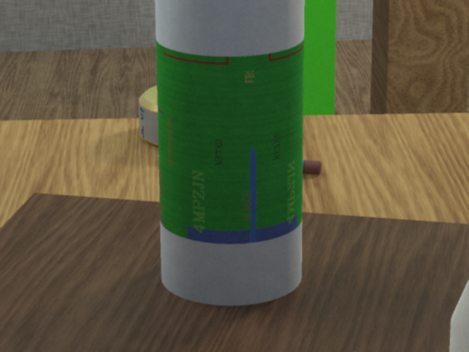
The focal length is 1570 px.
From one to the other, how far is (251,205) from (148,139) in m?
0.312

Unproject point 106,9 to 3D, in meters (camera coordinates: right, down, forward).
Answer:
(-0.318, -0.413, 3.916)

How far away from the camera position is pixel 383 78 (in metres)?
2.510

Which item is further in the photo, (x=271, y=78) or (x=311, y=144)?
(x=311, y=144)

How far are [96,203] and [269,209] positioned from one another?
0.214 metres

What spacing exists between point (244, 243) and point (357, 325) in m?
0.083

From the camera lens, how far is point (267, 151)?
920mm

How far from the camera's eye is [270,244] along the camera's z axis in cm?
94.1

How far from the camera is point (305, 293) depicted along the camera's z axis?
96.3cm

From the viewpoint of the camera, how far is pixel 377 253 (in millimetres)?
1022

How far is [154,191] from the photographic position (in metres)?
1.135

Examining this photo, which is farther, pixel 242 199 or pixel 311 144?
pixel 311 144

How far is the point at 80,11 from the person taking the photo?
3.910 metres

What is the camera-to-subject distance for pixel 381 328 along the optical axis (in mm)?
917

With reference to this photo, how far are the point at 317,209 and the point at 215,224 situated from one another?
0.182 metres

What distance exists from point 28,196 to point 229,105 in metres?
0.271

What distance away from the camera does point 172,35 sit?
0.905 m

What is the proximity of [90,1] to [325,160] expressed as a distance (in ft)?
9.105

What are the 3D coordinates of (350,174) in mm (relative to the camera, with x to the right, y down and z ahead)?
(86, -1, 1165)

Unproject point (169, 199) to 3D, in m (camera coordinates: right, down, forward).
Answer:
(-0.039, 0.014, 0.945)
